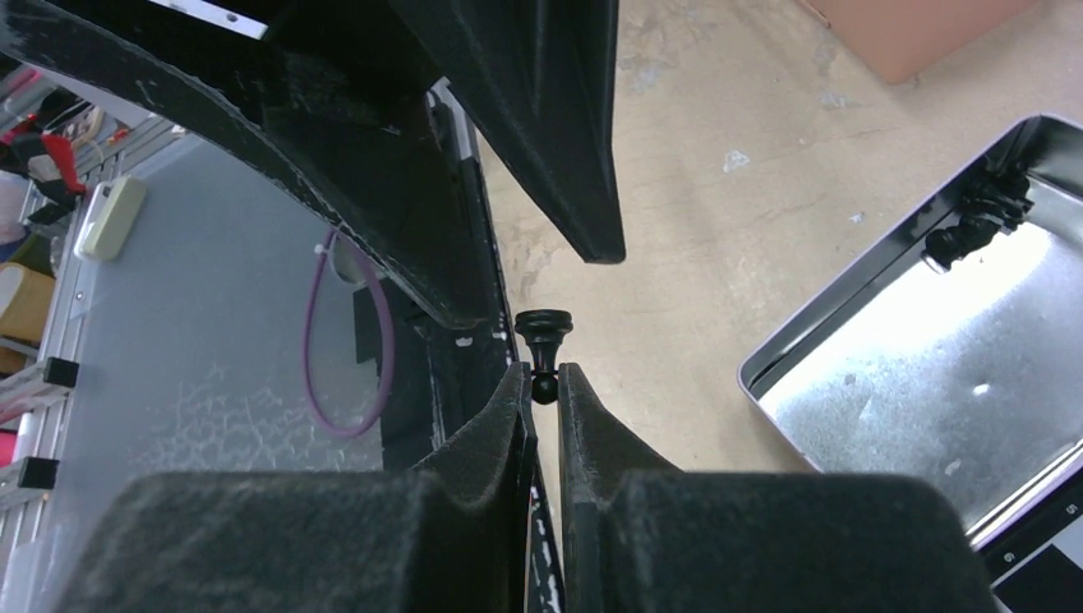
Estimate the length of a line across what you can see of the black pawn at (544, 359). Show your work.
Actual size ≈ 2.5 cm
Opposite edges: (544, 309), (544, 404)
Size in pixels = 404 - 309 = 95 px
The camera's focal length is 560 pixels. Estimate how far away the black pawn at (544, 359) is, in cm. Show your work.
Depth = focal length · actual size / size in pixels = 560 · 2.5 / 95 = 14.7 cm
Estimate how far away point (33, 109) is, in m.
1.042
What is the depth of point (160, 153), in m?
0.701
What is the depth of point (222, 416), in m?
0.476
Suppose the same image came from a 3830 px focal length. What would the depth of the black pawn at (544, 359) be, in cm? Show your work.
Depth = focal length · actual size / size in pixels = 3830 · 2.5 / 95 = 100.8 cm
